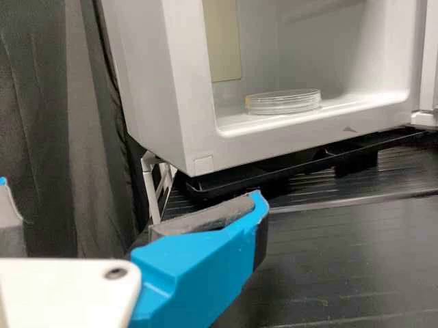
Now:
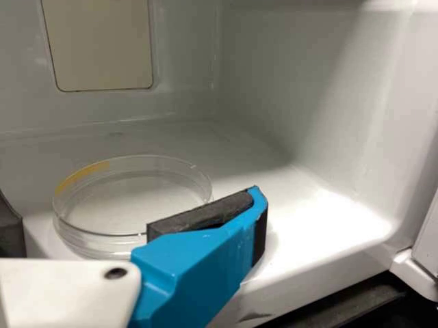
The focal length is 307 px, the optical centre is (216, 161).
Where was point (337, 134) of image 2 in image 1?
[368, 63]
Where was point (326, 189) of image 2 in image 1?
[367, 94]
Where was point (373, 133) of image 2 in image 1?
[386, 53]
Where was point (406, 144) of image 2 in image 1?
[402, 50]
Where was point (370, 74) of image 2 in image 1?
[378, 26]
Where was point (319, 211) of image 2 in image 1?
[366, 98]
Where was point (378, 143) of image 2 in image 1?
[389, 56]
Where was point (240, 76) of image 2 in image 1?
[299, 60]
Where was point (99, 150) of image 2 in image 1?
[228, 104]
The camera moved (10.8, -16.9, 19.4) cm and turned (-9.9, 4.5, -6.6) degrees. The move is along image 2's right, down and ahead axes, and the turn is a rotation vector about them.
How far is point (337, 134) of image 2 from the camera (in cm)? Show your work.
Match in image 1: (368, 63)
Lens distortion: small
Without the rotation = (368, 63) rotated by (9.9, -4.5, 6.6) degrees = (362, 24)
Disparity in y = 24 − 134 = -110 px
Pixels from centre = 24 − 161 = -137 px
Depth = (focal length × move down − pixels from centre × move ahead) ÷ disparity = (307 × (-16.9) − (-137) × 19.4) ÷ (-110) = (-5188.3 − (-2657.8)) ÷ (-110) = -2530.5 ÷ (-110) = 23.0 cm
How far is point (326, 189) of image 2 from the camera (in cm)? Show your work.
Match in image 1: (367, 94)
Lens distortion: small
Without the rotation = (367, 94) rotated by (9.9, -4.5, 6.6) degrees = (354, 57)
Disparity in y = 57 − 189 = -132 px
Pixels from centre = 57 − 161 = -104 px
Depth = (focal length × move down − pixels from centre × move ahead) ÷ disparity = (307 × (-16.9) − (-104) × 19.4) ÷ (-132) = (-5188.3 − (-2017.6)) ÷ (-132) = -3170.7 ÷ (-132) = 24.0 cm
